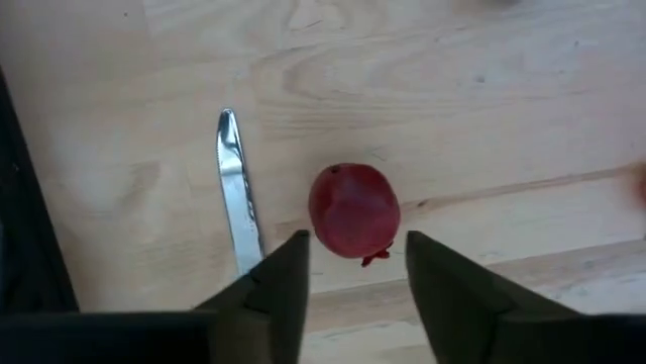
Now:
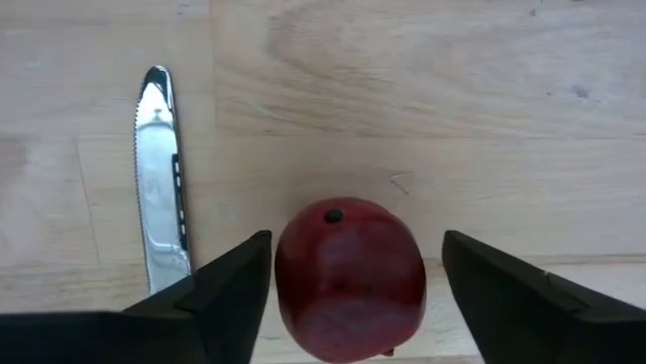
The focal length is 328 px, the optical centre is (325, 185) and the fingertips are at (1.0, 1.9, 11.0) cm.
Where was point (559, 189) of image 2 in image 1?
[482, 143]
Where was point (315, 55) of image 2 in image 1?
[313, 87]
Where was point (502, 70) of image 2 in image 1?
[426, 75]
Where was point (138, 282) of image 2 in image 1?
[226, 245]
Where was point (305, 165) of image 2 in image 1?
[318, 152]
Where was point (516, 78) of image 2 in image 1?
[436, 79]
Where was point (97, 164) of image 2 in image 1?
[197, 172]
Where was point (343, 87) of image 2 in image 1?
[334, 102]
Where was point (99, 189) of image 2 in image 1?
[199, 186]
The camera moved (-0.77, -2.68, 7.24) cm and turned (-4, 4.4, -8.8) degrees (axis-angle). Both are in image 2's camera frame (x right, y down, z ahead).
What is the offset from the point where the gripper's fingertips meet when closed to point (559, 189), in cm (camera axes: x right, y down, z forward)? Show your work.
In image 1: (482, 143)
Lens distortion: small
Without the rotation = (482, 143) rotated by (4, -4.4, 8.8) degrees = (459, 144)
Parallax in x = 459 - 559 = -100 px
Pixels from centre = 459 - 325 = 134 px
Depth = (focal length * move right - pixels from centre * move ahead) / parallax = (328 * (-0.77) - 134 * 7.24) / (-100) = (-252.56 - 970.16) / (-100) = -1222.72 / (-100) = 12.2 cm
Right of the camera = (x - centre x) * depth / focal length = (559 - 325) * 12.2 / 328 = 8.7 cm
Down from the camera = (y - centre y) * depth / focal length = (189 - 185) * 12.2 / 328 = 0.1 cm
Offset = (right, down, depth) - fingertips = (8.7, 0.1, 12.2) - (1.0, 1.9, 11.0) = (7.7, -1.8, 1.2) cm
Is that point where the fingertips would close? no
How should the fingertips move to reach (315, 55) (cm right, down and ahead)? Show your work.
In image 1: (313, 87)
Lens distortion: small
Without the rotation = (313, 87) rotated by (4, -4.4, 8.8) degrees = (305, 58)
Parallax in x = 305 - 315 = -10 px
Pixels from centre = 305 - 325 = -20 px
Depth = (focal length * move right - pixels from centre * move ahead) / parallax = (328 * (-0.77) - (-20) * 7.24) / (-10) = (-252.56 - (-144.8)) / (-10) = -107.76 / (-10) = 10.8 cm
Right of the camera = (x - centre x) * depth / focal length = (315 - 325) * 10.8 / 328 = -0.3 cm
Down from the camera = (y - centre y) * depth / focal length = (55 - 185) * 10.8 / 328 = -4.3 cm
Offset = (right, down, depth) - fingertips = (-0.3, -4.3, 10.8) - (1.0, 1.9, 11.0) = (-1.3, -6.2, -0.2) cm
Is that point where the fingertips would close? no
